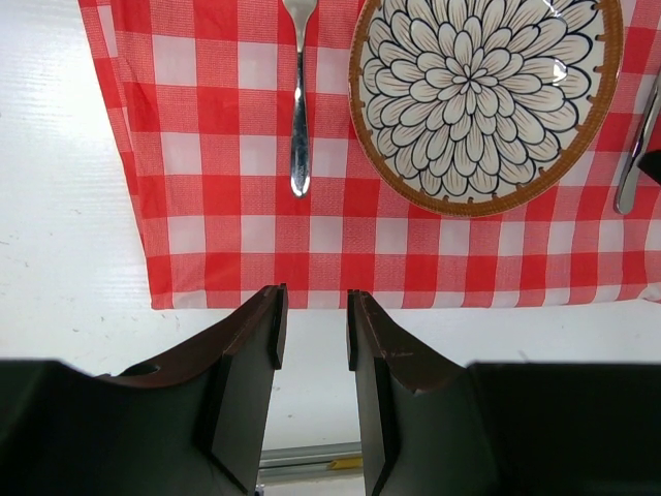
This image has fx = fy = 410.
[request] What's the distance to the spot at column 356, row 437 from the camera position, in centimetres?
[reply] About 44.9 cm
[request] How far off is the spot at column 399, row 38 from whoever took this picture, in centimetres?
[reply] About 29.3 cm
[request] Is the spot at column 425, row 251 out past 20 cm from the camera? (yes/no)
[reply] Yes
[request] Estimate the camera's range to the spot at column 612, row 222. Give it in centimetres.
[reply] About 38.5 cm
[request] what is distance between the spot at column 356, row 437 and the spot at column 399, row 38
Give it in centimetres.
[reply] About 39.4 cm
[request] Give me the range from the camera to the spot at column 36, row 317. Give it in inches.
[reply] About 13.5 in
